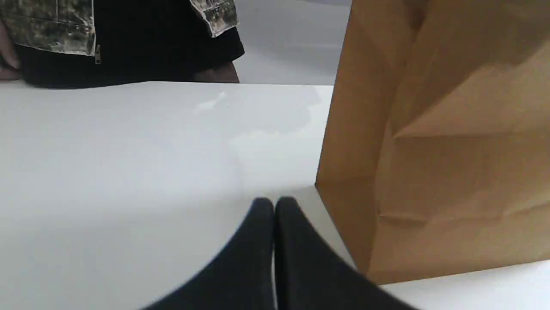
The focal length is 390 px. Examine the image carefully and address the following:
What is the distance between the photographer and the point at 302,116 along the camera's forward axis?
22.26 inches

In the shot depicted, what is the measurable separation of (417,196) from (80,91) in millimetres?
513

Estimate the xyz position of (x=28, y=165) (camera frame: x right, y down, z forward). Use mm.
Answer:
(-259, 36, 418)

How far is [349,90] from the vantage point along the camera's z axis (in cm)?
30.6

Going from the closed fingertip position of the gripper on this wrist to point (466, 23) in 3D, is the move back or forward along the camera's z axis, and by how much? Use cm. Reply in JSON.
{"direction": "forward", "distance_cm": 6.9}

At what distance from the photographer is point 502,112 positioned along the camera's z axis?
226mm

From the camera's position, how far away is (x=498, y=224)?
29.5cm

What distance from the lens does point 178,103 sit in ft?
1.884

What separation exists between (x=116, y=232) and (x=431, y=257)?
267mm

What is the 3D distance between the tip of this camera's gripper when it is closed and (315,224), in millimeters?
260

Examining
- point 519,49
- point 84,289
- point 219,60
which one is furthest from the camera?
point 219,60

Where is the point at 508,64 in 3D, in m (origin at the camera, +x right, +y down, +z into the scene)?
(0.122, -0.035, 0.200)

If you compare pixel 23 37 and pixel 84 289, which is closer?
pixel 84 289

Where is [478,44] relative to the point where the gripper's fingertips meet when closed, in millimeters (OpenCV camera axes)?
(101, -73, 72)

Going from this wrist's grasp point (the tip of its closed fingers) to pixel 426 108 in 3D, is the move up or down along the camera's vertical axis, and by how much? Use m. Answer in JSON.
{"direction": "up", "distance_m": 0.043}

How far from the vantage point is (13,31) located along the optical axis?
0.522 meters

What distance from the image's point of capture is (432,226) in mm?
283

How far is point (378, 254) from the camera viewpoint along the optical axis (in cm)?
29.4

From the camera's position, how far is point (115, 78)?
60.6 centimetres

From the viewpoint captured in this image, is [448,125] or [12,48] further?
[12,48]

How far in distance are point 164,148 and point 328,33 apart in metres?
0.656

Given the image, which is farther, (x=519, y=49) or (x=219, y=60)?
(x=219, y=60)

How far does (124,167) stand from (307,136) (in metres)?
0.230

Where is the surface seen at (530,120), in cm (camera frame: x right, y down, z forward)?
(15.6, -0.7, 23.3)

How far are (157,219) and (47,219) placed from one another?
97 mm

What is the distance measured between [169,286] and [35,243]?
124 millimetres

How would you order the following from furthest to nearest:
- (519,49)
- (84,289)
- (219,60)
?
(219,60), (84,289), (519,49)
